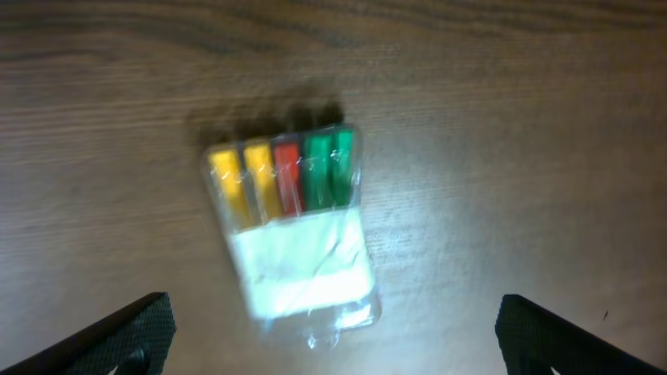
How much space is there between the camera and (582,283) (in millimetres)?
256

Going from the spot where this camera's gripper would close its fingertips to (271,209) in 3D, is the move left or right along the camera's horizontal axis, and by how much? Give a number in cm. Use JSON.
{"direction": "left", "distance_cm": 2.7}

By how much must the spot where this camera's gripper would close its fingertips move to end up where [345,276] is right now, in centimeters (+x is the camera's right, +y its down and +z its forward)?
(0.7, 0.8, 6.4)

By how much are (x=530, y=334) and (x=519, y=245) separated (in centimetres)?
16.8

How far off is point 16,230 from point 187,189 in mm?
81

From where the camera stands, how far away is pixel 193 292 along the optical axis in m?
0.191

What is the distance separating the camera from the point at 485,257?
0.224 meters

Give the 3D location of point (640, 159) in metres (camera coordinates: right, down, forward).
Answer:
(0.201, -0.017, 0.217)

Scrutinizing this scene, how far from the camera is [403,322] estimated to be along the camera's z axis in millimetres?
234

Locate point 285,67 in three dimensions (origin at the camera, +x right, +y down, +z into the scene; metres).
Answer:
(-0.021, -0.054, 0.153)

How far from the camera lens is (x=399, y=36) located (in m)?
0.157

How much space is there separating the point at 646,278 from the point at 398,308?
0.212 m

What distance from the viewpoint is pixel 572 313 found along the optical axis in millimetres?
267

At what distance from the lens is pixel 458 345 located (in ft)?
0.840

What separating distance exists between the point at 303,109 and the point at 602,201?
0.211 m

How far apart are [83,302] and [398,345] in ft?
0.654

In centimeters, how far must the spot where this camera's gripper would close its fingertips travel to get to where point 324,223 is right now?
6.4

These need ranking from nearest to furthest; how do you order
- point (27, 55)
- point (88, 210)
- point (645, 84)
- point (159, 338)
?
1. point (159, 338)
2. point (27, 55)
3. point (88, 210)
4. point (645, 84)

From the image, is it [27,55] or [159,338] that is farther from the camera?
[27,55]

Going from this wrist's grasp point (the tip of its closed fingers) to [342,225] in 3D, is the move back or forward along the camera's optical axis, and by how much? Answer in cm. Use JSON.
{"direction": "forward", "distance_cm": 6.2}

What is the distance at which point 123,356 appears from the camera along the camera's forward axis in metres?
0.075

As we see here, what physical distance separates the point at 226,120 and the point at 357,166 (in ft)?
0.220

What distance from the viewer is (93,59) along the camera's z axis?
137mm

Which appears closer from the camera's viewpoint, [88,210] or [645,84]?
[88,210]

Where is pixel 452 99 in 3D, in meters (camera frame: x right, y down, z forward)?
(0.063, -0.045, 0.175)

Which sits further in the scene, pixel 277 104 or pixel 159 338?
pixel 277 104

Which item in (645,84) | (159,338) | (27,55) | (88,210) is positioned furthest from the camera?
(645,84)
